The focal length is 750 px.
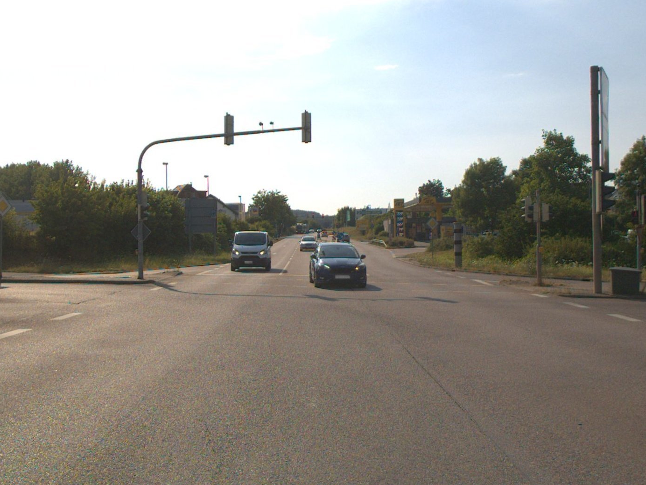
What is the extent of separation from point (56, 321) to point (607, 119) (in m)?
16.8

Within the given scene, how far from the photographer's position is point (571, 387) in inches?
323

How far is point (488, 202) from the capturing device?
224 ft

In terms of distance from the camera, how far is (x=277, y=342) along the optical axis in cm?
1174

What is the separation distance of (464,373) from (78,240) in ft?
138

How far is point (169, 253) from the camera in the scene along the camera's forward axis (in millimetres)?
59410

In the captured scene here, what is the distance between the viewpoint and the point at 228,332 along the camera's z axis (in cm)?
1302

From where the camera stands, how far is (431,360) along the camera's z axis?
10.1 metres

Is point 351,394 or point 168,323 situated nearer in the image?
point 351,394

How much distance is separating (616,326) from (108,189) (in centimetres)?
4593

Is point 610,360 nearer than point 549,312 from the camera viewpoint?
Yes

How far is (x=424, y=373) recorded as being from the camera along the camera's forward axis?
9.05 m

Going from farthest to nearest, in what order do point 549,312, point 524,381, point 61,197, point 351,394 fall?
point 61,197 → point 549,312 → point 524,381 → point 351,394

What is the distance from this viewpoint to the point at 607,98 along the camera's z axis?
2296 centimetres

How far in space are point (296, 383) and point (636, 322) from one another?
30.6 feet

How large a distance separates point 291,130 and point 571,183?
126 ft

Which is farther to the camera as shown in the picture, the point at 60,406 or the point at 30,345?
the point at 30,345

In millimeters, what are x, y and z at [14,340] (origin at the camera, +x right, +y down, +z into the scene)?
(-4855, 1471, 11857)

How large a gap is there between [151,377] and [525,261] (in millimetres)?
33519

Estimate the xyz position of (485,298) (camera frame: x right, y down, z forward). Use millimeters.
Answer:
(4468, 1474, 20706)

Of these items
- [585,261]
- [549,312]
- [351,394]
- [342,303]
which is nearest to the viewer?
[351,394]

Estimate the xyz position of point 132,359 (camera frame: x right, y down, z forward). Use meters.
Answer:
(-2.53, 1.47, 9.99)

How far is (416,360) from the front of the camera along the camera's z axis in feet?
32.7
